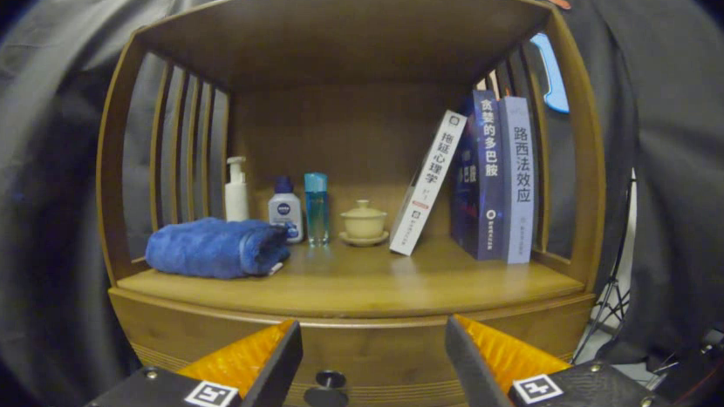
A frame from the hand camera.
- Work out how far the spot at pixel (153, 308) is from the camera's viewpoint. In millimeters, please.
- The camera is 221 mm from the spot at pixel (153, 308).
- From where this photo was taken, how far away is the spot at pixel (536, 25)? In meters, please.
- 0.252 m or so.
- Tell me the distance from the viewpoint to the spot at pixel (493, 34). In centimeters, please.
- Approximately 30.6 cm.
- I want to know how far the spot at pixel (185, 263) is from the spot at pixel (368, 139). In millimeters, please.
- ~421 mm
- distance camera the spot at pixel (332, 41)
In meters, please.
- Maybe 0.358 m.
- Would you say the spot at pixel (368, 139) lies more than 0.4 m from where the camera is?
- yep
